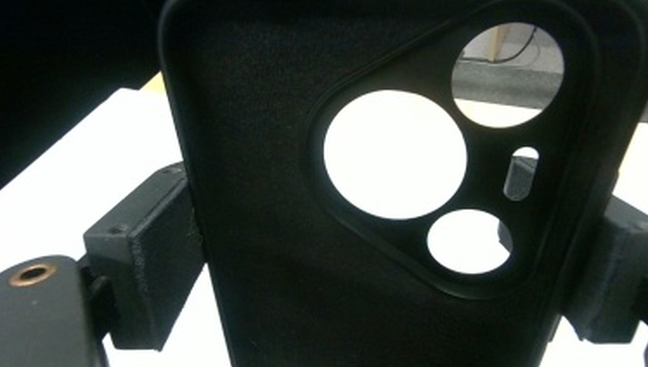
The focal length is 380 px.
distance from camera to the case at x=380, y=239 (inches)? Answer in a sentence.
From the viewpoint of this photo, the case at x=380, y=239 is 3.1 inches away.

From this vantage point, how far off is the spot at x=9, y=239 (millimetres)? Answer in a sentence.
Measured from the camera, the spot at x=9, y=239 is 456 millimetres away.

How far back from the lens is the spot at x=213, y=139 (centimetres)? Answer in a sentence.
Along the camera's viewing axis, the spot at x=213, y=139 is 7.4 centimetres out.

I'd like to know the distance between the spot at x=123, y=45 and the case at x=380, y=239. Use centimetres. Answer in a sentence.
The real-world distance between the spot at x=123, y=45 and the case at x=380, y=239 is approximately 154.2 centimetres.

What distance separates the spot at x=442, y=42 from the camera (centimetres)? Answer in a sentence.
Along the camera's viewing axis, the spot at x=442, y=42 is 6.2 centimetres out.

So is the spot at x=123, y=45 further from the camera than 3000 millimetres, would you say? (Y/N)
N

